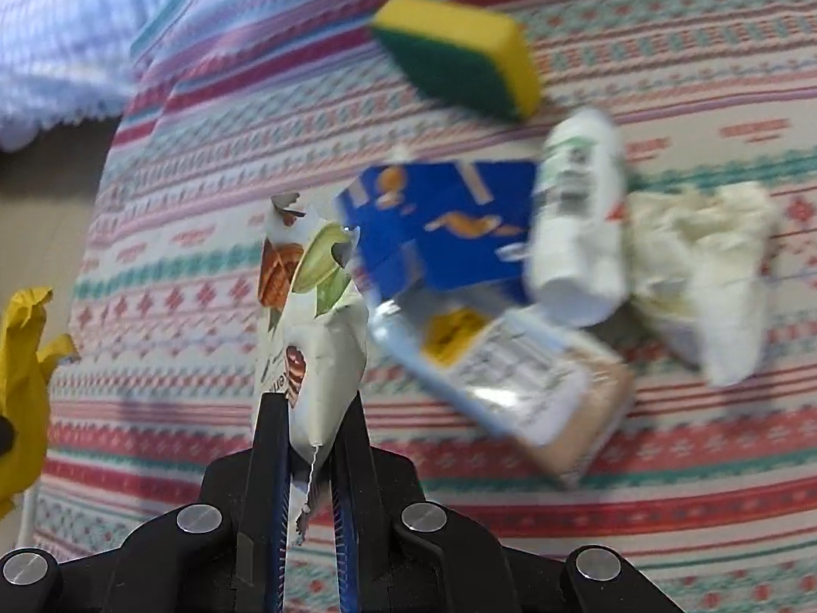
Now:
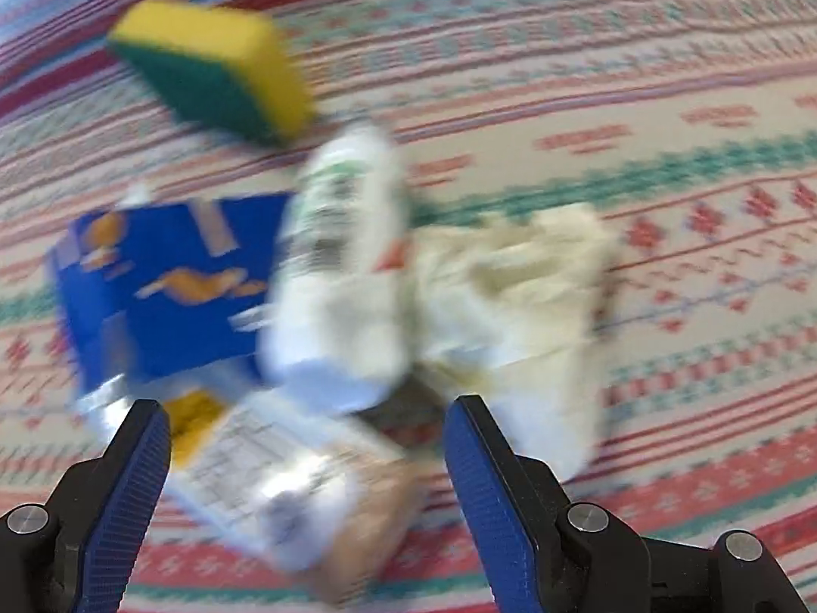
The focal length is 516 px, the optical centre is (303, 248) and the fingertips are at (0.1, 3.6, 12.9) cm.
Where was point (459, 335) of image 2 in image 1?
[663, 272]
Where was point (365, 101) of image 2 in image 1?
[584, 89]
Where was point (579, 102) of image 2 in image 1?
[752, 98]
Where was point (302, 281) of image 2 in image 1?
[557, 221]
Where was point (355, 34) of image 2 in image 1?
[572, 31]
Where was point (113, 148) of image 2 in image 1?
[366, 118]
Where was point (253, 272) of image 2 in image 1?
[506, 218]
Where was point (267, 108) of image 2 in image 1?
[512, 91]
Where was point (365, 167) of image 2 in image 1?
[594, 141]
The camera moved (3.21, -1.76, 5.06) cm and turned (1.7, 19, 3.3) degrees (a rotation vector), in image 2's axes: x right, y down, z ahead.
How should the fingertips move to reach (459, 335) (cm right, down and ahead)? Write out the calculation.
In image 1: (663, 272)
Lens distortion: large, but it mostly cancels out here
With the camera's turn undone = (663, 272) rotated by (-1.7, -19, -3.3) degrees = (451, 270)
Disparity in y = 270 - 335 = -65 px
Pixels from centre = 270 - 248 = 22 px
Depth = (focal length * move down - pixels from centre * move ahead) / disparity = (516 * (-1.76) - 22 * 5.06) / (-65) = (-908.16 - 111.32) / (-65) = -1019.48 / (-65) = 15.7 cm
Right of the camera ≈ 5.0 cm
Down from the camera ≈ 2.8 cm
From the fingertips = (right, down, depth) - fingertips = (5.0, 2.8, 15.7) - (0.1, 3.6, 12.9) = (4.9, -0.8, 2.8) cm
Would the fingertips close on that exact spot? no
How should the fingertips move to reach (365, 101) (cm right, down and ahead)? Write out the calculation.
In image 1: (584, 89)
Lens distortion: too large to triangulate
Depth ≈ 21.9 cm
Right of the camera ≈ 2.7 cm
Down from the camera ≈ -6.5 cm
From the fingertips = (right, down, depth) - fingertips = (2.7, -6.5, 21.9) - (0.1, 3.6, 12.9) = (2.6, -10.1, 9.0) cm
Would the fingertips close on that exact spot? no
